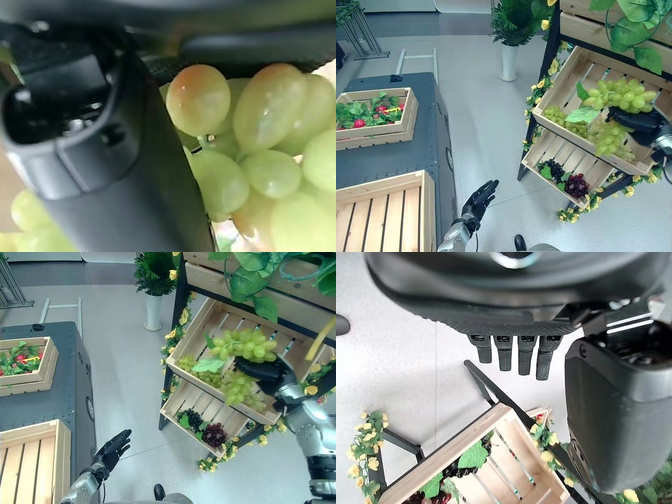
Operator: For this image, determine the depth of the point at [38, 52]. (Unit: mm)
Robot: 56
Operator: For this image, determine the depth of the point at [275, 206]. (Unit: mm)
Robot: 89
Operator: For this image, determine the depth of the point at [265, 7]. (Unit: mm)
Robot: 50
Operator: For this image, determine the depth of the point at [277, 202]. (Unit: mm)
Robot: 90
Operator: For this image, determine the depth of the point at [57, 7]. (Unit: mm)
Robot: 52
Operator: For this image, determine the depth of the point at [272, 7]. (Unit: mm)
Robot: 50
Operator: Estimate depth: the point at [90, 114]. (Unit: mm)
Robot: 57
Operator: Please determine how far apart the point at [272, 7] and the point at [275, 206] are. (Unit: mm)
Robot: 66
